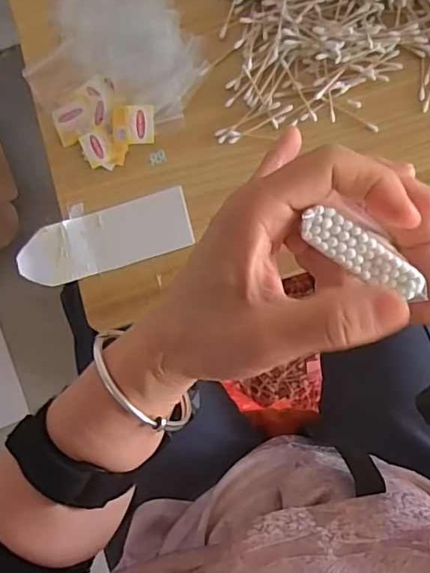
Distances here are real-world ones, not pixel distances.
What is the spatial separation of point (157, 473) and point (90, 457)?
0.868 ft

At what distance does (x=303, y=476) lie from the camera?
38.4 cm

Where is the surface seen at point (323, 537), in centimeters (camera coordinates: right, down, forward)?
(5.2, 12.0, 24.7)

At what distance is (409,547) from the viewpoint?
9.08 inches

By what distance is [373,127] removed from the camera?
54.0cm

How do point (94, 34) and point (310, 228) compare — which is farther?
point (94, 34)

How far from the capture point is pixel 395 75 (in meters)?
0.54

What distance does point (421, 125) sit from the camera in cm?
53.2

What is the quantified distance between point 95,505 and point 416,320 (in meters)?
0.20

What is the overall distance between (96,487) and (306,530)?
107 millimetres

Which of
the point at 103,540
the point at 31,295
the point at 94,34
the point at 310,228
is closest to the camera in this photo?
the point at 310,228

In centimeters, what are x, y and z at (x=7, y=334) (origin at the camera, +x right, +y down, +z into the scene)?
(-42.5, 10.2, 112.8)

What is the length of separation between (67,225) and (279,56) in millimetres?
278

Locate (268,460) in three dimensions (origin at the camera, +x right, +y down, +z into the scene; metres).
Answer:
(0.044, 0.143, 0.430)

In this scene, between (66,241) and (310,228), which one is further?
(66,241)

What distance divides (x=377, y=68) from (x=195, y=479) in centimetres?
44.6

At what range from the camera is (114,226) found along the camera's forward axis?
22.74 inches

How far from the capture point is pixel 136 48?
59.3cm

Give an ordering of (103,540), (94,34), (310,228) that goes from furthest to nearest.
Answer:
(94,34), (103,540), (310,228)

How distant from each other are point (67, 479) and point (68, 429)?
0.086 feet

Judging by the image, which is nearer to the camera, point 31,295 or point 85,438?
point 85,438

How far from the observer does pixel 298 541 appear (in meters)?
0.24

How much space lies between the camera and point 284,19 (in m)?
0.56
